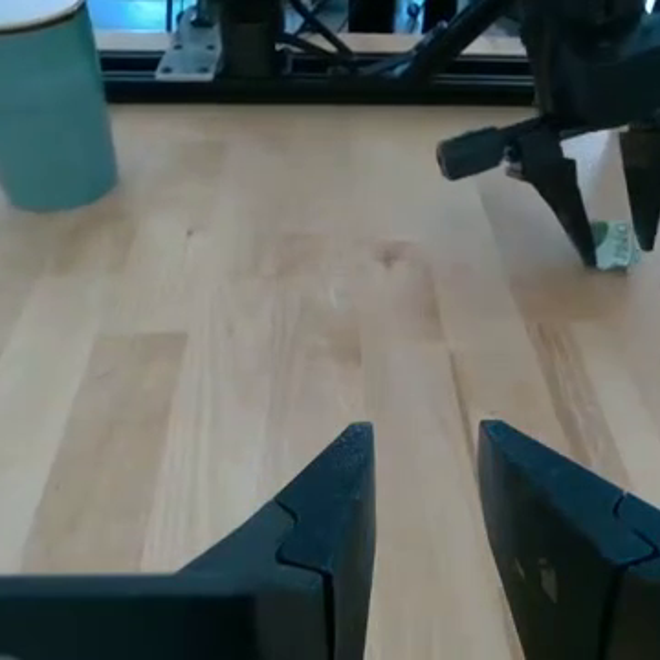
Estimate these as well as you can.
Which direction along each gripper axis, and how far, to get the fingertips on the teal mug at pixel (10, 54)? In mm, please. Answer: Left by 209 mm, up by 91 mm, forward by 261 mm.
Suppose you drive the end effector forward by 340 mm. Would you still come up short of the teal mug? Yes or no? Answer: No.
